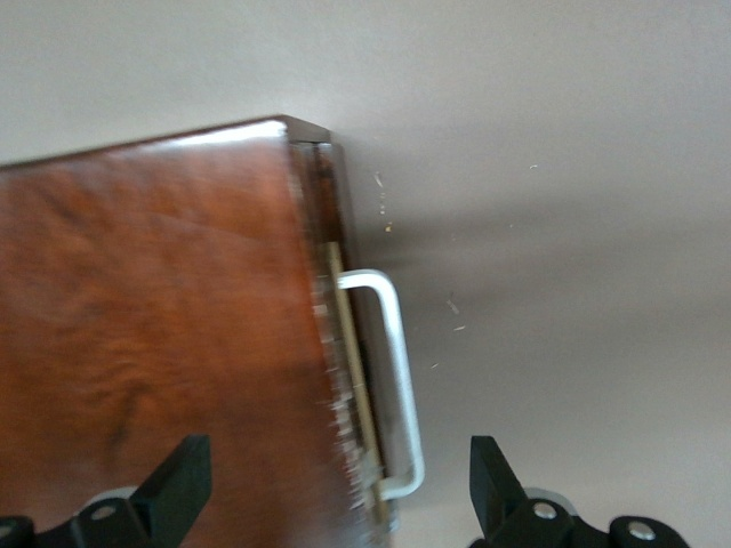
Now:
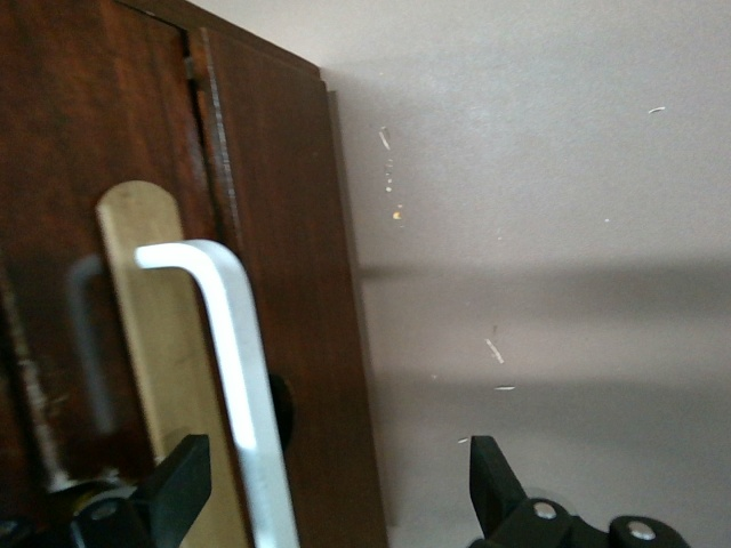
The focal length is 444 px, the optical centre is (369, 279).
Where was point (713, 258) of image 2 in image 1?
[560, 241]
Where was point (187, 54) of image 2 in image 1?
[317, 157]
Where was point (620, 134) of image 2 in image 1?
[515, 178]
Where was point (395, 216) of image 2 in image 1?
[387, 229]
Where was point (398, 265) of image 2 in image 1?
[389, 261]
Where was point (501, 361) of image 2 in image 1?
[457, 312]
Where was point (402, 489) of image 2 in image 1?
[397, 407]
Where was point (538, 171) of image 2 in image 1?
[473, 199]
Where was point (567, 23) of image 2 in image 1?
[485, 116]
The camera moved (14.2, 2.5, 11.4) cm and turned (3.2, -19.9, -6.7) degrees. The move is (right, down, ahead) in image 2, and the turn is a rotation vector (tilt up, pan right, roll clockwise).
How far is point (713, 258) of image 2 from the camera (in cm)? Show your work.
In image 1: (560, 241)
Lens distortion: small
Corrected for the turn = (560, 241) rotated by (-3.2, 19.9, 6.7) degrees = (787, 298)
Shift in x = 787 - 713 = 74 px
Pixels from centre = 787 - 369 = 418 px
Depth = (focal length * move right - pixels from centre * move ahead) / shift = (444 * 14.2 - 418 * 11.4) / 74 = (6304.8 - 4765.2) / 74 = 1539.6 / 74 = 20.8 cm
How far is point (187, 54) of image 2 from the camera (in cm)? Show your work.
In image 1: (317, 157)
Lens distortion: small
Corrected for the turn = (317, 157) rotated by (-3.2, 19.9, 6.7) degrees = (486, 185)
Shift in x = 486 - 187 = 299 px
Pixels from centre = 486 - 369 = 117 px
Depth = (focal length * move right - pixels from centre * move ahead) / shift = (444 * 14.2 - 117 * 11.4) / 299 = (6304.8 - 1333.8) / 299 = 4971 / 299 = 16.6 cm
